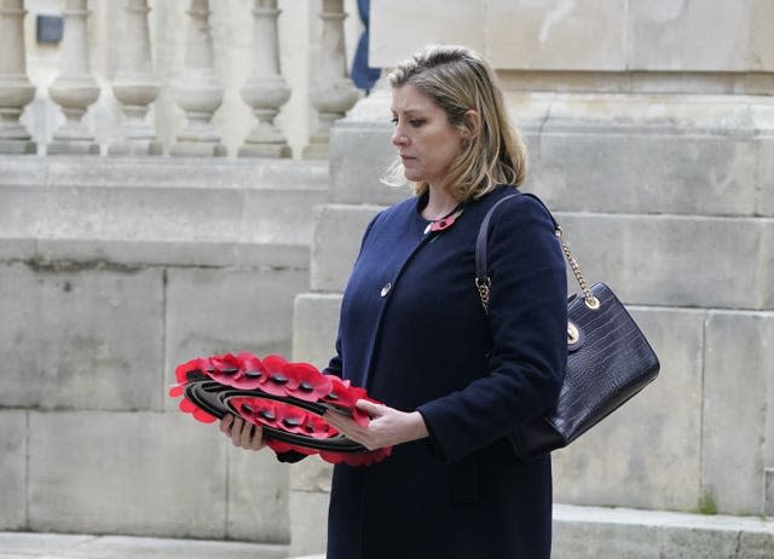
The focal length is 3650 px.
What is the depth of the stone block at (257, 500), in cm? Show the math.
Endpoints: (262, 449), (261, 543)
Physical span ≈ 35.3 cm
Apparent span = √((262 − 261)² + (543 − 449)²) = 94 px
Depth = focal length × physical span ÷ apparent span = 3650 × 35.3 ÷ 94 = 1370.7 cm
